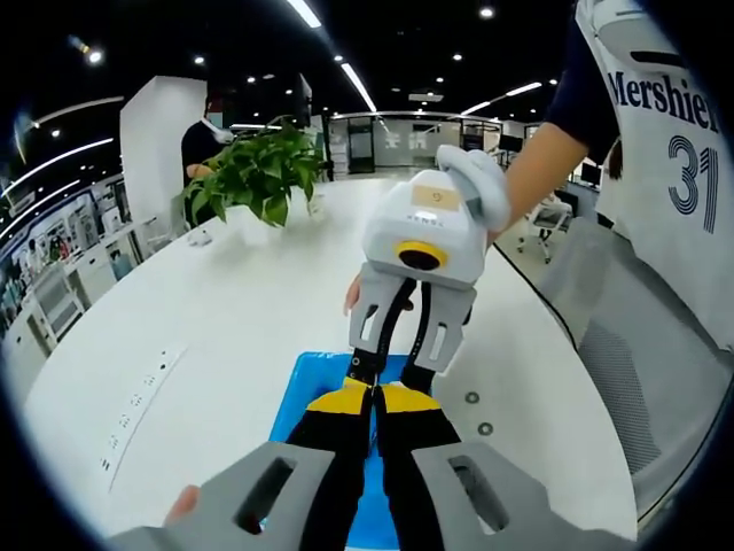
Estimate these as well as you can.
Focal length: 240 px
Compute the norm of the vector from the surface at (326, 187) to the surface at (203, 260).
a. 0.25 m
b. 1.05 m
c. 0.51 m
b.
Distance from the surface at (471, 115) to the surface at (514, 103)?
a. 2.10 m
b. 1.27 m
b.
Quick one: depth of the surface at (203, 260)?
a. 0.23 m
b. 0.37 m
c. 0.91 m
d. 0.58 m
d.
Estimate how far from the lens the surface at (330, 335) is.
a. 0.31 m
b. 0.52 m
a.
